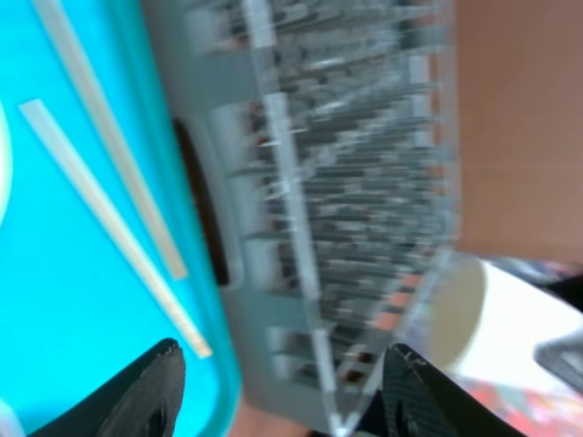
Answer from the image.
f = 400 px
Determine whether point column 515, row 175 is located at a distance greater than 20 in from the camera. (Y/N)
Y
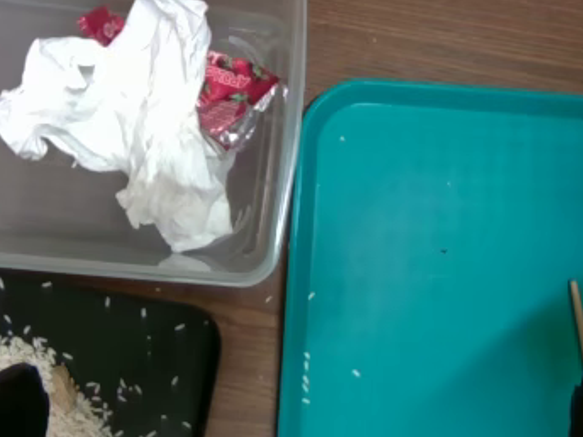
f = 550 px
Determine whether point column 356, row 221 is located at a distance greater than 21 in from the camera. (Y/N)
N
